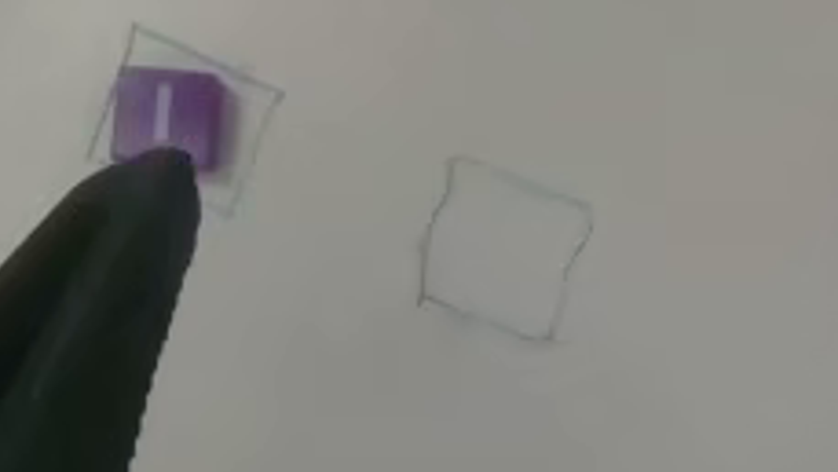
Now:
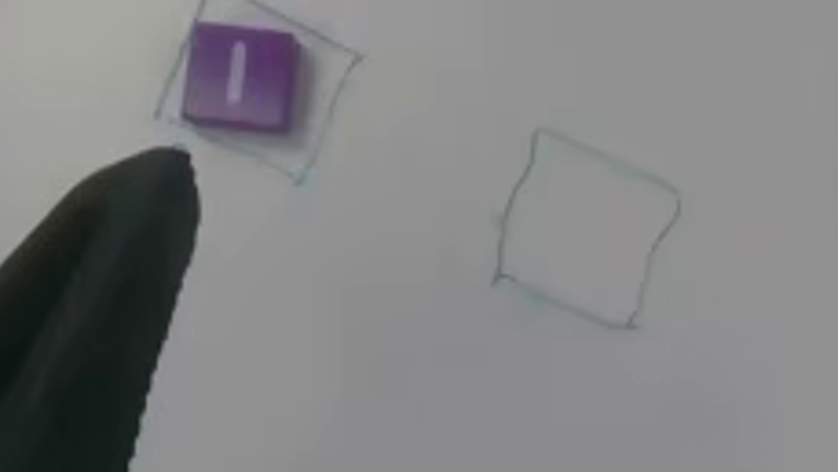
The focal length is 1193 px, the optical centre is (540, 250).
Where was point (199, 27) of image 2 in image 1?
[126, 71]
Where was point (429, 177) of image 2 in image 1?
[353, 206]
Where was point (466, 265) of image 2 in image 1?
[391, 289]
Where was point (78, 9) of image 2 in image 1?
[9, 60]
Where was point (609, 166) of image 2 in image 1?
[524, 189]
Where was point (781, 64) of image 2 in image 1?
[683, 85]
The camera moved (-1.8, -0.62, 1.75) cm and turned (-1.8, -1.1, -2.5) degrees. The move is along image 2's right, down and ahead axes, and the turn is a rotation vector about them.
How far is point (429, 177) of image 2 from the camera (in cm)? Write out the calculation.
Match in image 1: (353, 206)
Lens distortion: small
Corrected for the turn = (353, 206) rotated by (1.8, 1.1, 2.5) degrees = (379, 161)
Disparity in x = 379 - 429 = -50 px
Pixels from centre = 379 - 540 = -161 px
Depth = (focal length * move right - pixels from centre * move ahead) / disparity = (1193 * (-1.8) - (-161) * 1.75) / (-50) = (-2147.4 - (-281.75)) / (-50) = -1865.65 / (-50) = 37.3 cm
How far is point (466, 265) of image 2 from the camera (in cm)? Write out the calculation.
Match in image 1: (391, 289)
Lens distortion: small
Corrected for the turn = (391, 289) rotated by (1.8, 1.1, 2.5) degrees = (414, 245)
Disparity in x = 414 - 466 = -52 px
Pixels from centre = 414 - 540 = -126 px
Depth = (focal length * move right - pixels from centre * move ahead) / disparity = (1193 * (-1.8) - (-126) * 1.75) / (-52) = (-2147.4 - (-220.5)) / (-52) = -1926.9 / (-52) = 37.1 cm
